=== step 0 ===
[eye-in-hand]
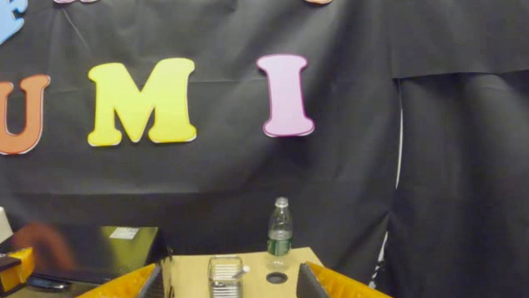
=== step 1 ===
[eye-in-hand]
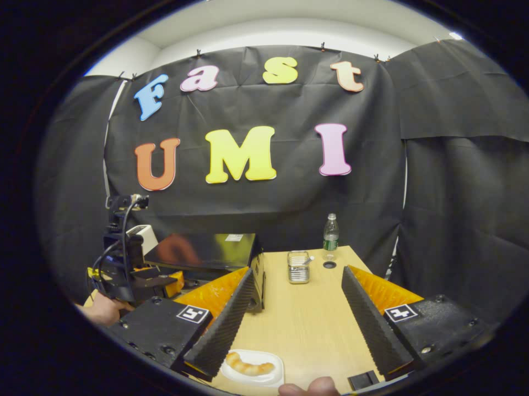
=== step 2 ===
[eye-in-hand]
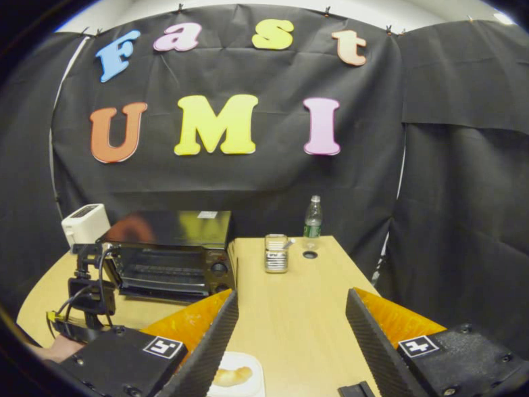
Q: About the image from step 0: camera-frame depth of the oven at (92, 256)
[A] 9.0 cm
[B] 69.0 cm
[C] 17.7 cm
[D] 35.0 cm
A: D
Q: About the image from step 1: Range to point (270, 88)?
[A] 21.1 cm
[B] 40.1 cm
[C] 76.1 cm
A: C
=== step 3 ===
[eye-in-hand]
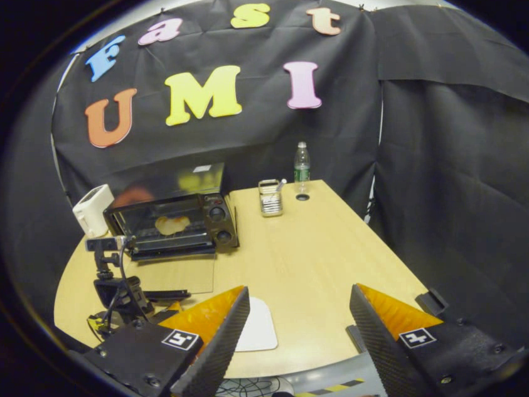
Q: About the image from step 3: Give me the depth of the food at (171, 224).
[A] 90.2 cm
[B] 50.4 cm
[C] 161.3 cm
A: B
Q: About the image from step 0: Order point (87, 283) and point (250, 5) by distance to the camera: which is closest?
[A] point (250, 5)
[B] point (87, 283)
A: B
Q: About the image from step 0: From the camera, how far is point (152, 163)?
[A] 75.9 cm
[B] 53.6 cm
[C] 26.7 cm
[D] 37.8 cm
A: A
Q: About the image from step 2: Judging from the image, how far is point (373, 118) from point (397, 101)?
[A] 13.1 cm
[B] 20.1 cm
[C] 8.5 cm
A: B
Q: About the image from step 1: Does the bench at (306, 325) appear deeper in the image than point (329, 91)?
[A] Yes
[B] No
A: B
